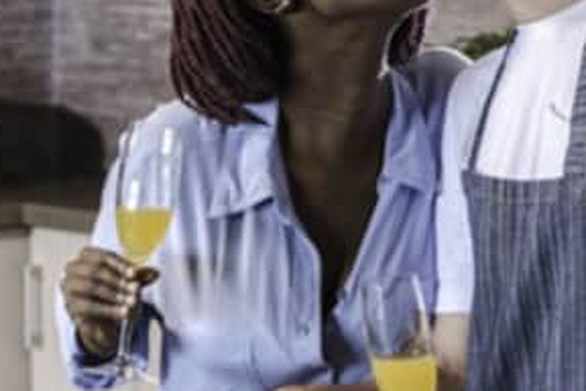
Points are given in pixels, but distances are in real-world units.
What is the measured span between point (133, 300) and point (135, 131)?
12.4 inches

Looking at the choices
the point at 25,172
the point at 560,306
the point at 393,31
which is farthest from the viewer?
the point at 25,172

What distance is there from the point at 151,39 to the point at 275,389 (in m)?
3.98

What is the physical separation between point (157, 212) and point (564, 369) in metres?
0.59

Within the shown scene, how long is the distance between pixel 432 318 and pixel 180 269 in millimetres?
312

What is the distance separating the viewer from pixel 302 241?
367cm

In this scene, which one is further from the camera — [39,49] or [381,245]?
[39,49]

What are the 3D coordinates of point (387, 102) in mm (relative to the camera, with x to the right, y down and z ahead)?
(110, -108, 3796)

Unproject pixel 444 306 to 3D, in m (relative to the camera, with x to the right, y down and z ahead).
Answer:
(0.16, 0.12, 3.49)

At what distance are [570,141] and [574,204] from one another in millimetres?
64

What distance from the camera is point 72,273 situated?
11.5ft

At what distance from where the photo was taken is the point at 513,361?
3295 mm

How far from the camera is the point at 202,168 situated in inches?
147

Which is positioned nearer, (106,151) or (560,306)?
(560,306)

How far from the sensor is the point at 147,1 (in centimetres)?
759

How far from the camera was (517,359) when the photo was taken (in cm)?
329

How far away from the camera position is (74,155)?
7846mm

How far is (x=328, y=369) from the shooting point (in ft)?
11.9

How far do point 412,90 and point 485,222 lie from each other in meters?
0.48

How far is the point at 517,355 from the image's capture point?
3.29 metres

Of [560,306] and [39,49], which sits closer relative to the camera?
[560,306]

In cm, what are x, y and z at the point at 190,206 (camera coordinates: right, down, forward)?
(-12, 1, 373)

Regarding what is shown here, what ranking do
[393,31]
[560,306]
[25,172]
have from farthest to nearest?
1. [25,172]
2. [393,31]
3. [560,306]
